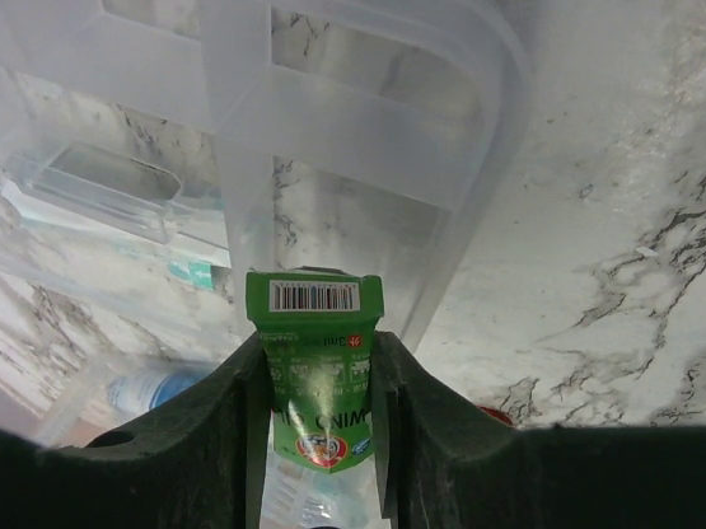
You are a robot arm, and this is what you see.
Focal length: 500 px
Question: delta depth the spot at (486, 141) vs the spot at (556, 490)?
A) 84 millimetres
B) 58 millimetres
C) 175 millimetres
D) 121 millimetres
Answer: A

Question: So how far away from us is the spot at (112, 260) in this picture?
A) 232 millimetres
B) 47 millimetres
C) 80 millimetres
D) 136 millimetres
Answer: A

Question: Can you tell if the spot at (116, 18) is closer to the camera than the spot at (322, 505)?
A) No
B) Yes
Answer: B

